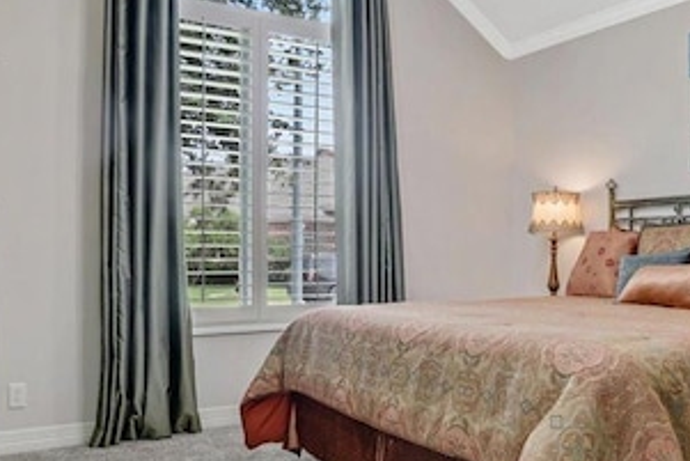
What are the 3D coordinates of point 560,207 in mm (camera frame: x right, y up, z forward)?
(1378, 142, 4759)

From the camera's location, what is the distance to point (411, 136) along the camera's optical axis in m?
5.10

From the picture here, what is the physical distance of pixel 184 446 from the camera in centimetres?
387

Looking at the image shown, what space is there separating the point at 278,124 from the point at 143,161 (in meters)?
0.93

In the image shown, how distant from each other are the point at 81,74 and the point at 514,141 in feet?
9.60

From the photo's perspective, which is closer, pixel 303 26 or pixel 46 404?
pixel 46 404

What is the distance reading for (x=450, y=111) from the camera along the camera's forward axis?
5.30 metres

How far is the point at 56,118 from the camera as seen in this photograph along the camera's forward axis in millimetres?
4108

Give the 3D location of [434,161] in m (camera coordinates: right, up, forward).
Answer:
(0.62, 0.46, 5.20)

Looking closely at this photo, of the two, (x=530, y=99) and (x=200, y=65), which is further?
(x=530, y=99)

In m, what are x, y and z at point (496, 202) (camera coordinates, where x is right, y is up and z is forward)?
(1.10, 0.19, 5.45)

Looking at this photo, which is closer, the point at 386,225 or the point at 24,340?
the point at 24,340

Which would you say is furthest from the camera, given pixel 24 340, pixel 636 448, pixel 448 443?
pixel 24 340

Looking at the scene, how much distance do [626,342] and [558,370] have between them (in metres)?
0.22

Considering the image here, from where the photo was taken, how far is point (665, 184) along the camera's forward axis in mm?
4279

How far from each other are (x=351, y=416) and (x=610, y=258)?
2.03 metres

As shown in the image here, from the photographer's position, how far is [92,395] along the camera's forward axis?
13.3ft

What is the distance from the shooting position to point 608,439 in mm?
1759

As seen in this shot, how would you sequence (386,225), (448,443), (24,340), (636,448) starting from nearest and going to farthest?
(636,448) < (448,443) < (24,340) < (386,225)

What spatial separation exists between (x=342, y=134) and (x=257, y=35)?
2.51ft

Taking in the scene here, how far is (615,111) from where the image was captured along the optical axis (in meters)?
4.65

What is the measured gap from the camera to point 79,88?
13.7ft

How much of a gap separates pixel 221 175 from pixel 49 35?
1117 millimetres
